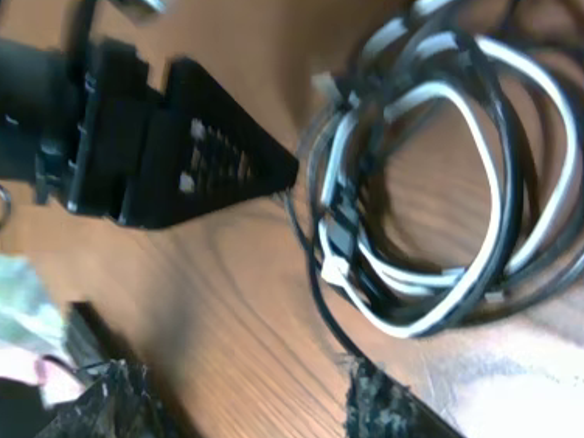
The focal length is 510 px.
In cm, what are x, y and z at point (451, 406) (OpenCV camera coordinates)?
(7.0, 8.4, 23.3)

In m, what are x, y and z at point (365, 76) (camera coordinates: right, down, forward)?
(0.037, -0.073, 0.265)

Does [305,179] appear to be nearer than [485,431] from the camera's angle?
No

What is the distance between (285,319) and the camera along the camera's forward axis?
12.56 inches

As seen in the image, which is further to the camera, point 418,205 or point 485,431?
point 418,205

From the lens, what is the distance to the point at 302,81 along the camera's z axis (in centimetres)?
31.7

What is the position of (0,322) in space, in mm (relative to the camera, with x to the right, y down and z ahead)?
(-557, 198, 899)

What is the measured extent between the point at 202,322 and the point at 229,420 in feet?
0.25

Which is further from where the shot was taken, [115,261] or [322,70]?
[115,261]

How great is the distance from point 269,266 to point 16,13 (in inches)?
27.63

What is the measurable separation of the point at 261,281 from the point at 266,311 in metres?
0.02

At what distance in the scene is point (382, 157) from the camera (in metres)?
0.27

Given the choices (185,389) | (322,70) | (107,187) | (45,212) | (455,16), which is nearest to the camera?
(107,187)

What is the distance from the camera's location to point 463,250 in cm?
23.3

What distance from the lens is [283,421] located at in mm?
317

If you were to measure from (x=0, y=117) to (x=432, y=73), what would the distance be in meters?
0.18

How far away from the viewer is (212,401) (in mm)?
379

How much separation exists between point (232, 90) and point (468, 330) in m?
0.24

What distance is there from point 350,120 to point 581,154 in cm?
10.4

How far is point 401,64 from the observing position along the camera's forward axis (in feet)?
0.82

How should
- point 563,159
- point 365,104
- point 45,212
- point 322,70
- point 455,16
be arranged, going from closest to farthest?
point 563,159
point 455,16
point 365,104
point 322,70
point 45,212

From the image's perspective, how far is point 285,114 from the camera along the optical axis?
32.7cm

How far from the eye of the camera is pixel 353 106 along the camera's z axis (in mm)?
264
